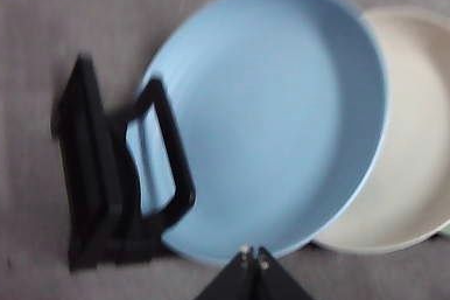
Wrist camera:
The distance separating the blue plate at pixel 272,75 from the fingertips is 269 mm.
